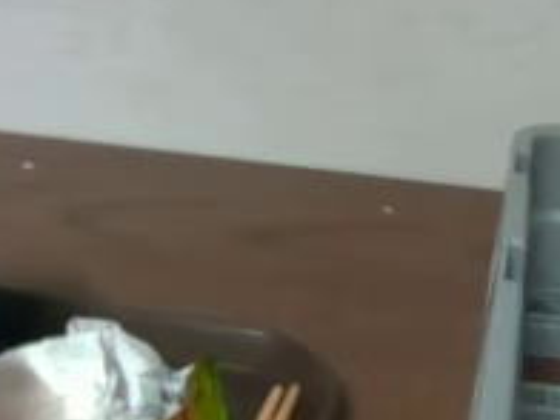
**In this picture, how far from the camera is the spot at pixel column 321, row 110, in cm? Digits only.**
61.4

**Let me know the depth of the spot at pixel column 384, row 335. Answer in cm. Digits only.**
44.6

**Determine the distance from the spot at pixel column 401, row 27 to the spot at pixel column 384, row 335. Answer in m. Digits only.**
0.219

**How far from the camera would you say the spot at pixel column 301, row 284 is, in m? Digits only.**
0.491

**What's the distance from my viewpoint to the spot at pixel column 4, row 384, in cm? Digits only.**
36.9

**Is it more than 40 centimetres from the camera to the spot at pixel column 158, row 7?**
yep

